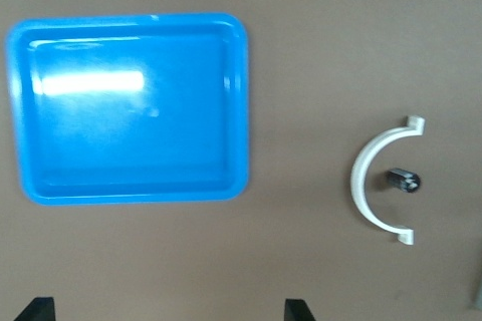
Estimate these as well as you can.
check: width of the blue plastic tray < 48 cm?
Yep.
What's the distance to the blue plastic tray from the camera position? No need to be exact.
58 cm.
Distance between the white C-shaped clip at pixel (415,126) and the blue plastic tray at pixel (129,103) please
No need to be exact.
43 cm.
